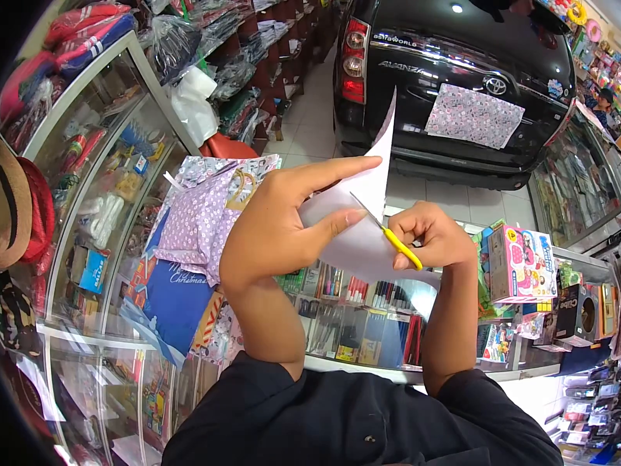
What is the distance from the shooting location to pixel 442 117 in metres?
0.92

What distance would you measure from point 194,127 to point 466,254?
0.97 meters

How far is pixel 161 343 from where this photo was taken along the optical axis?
1.382 feet

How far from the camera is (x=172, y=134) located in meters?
0.72

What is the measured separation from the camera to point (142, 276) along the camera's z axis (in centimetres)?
49.6

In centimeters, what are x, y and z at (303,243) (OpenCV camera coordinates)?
(-0.6, 0.9, 19.3)

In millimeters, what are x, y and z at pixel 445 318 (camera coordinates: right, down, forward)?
(193, 128, 290)

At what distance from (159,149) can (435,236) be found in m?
0.88

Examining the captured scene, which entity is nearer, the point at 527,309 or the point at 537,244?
the point at 537,244

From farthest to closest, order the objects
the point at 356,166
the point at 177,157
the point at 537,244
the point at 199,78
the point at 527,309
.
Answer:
the point at 177,157
the point at 199,78
the point at 527,309
the point at 537,244
the point at 356,166

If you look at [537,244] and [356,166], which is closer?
[356,166]

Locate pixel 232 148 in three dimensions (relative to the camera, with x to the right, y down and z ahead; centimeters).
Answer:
(-37.9, -39.5, 104.2)

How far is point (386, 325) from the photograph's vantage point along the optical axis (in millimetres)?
603

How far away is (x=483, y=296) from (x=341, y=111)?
1.18m

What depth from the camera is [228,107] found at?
1383mm

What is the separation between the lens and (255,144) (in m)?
1.64

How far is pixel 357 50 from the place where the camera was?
0.82 meters

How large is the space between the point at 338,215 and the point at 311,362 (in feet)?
1.10

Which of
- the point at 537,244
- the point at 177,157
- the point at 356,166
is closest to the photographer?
the point at 356,166

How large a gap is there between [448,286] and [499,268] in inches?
5.31

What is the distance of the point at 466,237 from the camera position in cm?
24.7

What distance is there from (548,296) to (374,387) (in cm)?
35.0

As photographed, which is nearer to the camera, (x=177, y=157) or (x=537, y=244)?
(x=537, y=244)
